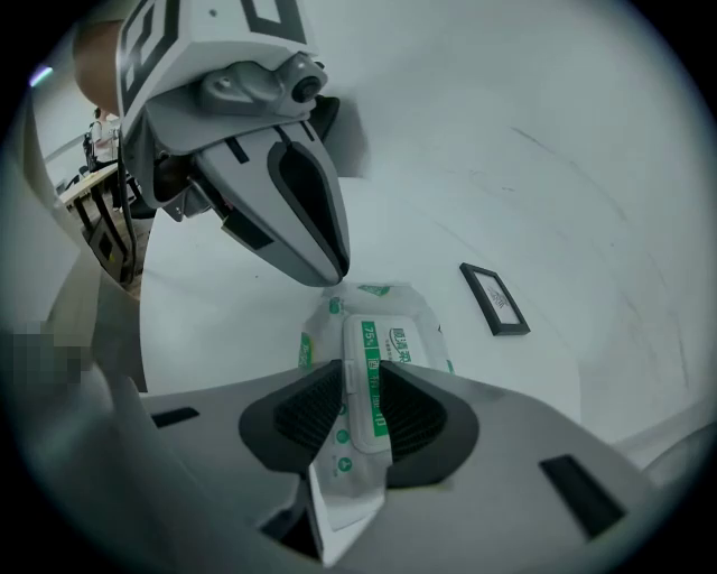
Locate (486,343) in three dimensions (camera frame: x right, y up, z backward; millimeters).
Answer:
(183, -88, -204)

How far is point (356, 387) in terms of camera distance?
0.113m

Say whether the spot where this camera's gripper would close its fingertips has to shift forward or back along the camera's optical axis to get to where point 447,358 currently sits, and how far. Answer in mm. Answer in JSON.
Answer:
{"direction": "forward", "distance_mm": 30}

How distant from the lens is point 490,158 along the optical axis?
276 mm

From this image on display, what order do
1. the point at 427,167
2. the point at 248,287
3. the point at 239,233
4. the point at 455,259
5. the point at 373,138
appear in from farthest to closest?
the point at 373,138
the point at 427,167
the point at 455,259
the point at 248,287
the point at 239,233

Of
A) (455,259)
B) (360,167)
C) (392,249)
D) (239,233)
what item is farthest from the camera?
(360,167)

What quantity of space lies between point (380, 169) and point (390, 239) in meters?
0.345

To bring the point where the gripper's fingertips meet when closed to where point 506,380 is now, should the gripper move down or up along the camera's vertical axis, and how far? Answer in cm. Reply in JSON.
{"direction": "down", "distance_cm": 8.1}

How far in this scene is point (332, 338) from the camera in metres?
0.123

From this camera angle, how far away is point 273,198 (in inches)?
2.82

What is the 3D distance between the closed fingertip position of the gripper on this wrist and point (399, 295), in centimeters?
8.9

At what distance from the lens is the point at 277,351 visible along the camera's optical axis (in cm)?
13.5

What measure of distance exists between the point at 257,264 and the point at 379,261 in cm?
17.1

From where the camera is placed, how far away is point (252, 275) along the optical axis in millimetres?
180

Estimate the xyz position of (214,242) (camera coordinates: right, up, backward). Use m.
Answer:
(-0.210, 0.058, -0.195)

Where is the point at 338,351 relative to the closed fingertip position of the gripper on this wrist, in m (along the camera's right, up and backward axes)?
(-0.010, -0.001, -0.021)

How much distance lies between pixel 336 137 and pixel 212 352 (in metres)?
0.778

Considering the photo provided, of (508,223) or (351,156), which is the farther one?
(351,156)

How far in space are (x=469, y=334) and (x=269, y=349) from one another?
0.807 ft

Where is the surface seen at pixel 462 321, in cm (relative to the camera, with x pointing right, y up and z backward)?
(14.7, -5.5, -22.1)

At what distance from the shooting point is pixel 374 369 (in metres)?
0.116

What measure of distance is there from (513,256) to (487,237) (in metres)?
0.080

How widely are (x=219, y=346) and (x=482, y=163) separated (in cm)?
55.9

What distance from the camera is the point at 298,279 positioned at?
0.107 m

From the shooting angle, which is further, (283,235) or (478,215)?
(478,215)

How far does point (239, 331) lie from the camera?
13.5cm
